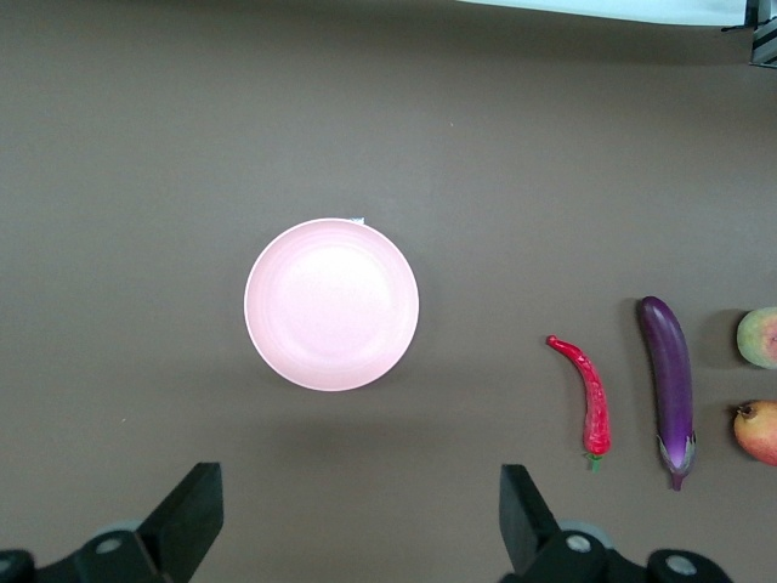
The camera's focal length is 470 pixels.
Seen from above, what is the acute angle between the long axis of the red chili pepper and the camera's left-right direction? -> 70 deg
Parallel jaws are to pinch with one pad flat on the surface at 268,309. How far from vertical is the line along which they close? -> 22 deg
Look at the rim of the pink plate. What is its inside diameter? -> 18.5 cm
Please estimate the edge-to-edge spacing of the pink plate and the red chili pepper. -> 16.6 cm
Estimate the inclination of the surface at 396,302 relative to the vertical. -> 63 deg
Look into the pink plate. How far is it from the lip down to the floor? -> 1.7 cm
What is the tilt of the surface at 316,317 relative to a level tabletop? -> 2 deg
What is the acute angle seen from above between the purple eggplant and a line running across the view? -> 79 deg
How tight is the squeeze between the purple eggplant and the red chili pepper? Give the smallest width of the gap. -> 6.2 cm
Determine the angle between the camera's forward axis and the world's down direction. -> 4 deg
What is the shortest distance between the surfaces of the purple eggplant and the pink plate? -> 27.5 cm
